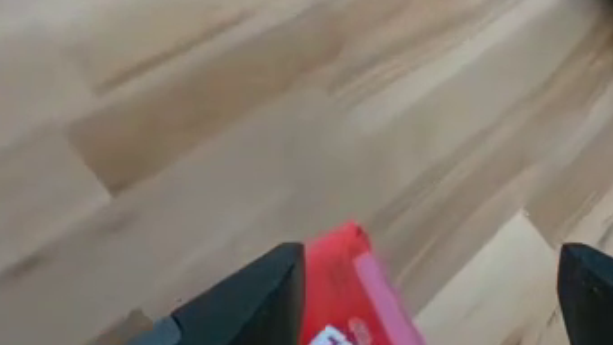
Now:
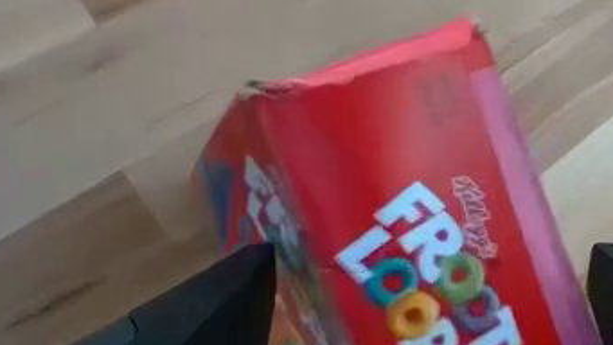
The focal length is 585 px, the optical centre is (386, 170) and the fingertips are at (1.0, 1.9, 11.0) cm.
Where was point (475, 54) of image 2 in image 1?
[357, 246]
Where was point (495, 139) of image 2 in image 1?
[372, 294]
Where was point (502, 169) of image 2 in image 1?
[378, 311]
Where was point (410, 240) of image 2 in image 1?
out of view
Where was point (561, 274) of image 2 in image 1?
out of view
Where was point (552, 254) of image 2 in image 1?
out of view
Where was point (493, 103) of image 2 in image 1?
[371, 271]
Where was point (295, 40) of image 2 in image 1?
[262, 190]
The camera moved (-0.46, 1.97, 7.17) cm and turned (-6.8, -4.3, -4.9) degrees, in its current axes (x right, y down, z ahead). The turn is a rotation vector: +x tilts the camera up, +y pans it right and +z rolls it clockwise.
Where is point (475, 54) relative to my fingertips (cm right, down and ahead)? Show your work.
Match in image 1: (357, 246)
Lens distortion: small
With the camera's turn undone = (357, 246) rotated by (6.8, 4.3, 4.9) degrees = (398, 175)
Parallax in y = 175 - 54 = 121 px
Pixels from centre = 175 - 170 = 5 px
Depth = (focal length · move down - pixels from centre · move ahead) / parallax = (585 · 1.97 - 5 · 7.17) / 121 = (1152.45 - 35.85) / 121 = 1116.6 / 121 = 9.2 cm
Right of the camera = (x - centre x) · depth / focal length = (475 - 386) · 9.2 / 585 = 1.4 cm
Down from the camera = (y - centre y) · depth / focal length = (54 - 170) · 9.2 / 585 = -1.8 cm
From the fingertips = (right, down, depth) - fingertips = (1.4, -1.8, 9.2) - (1.0, 1.9, 11.0) = (0.4, -3.7, -1.8) cm
Is that point where the fingertips would close? no
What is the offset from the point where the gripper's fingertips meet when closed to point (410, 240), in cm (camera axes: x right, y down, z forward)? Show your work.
Match in image 1: out of view, so can't triangulate
Depth ≈ 8.4 cm
Right of the camera = (x - centre x) · depth / focal length = (410 - 386) · 8.4 / 585 = 0.3 cm
Down from the camera = (y - centre y) · depth / focal length = (240 - 170) · 8.4 / 585 = 1.0 cm
From the fingertips = (right, down, depth) - fingertips = (0.3, 1.0, 8.4) - (1.0, 1.9, 11.0) = (-0.7, -0.9, -2.6) cm
Is that point where the fingertips would close? maybe
